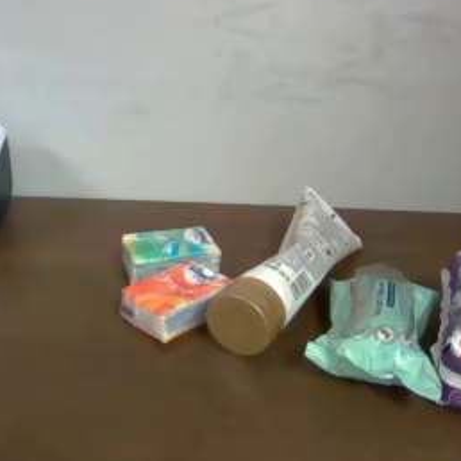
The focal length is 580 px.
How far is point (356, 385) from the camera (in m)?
0.369
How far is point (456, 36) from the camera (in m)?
0.543
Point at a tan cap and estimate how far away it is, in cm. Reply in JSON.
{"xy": [247, 308], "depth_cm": 38.7}
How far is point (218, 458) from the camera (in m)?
0.317
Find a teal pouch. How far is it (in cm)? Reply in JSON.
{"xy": [365, 351], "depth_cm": 35.0}
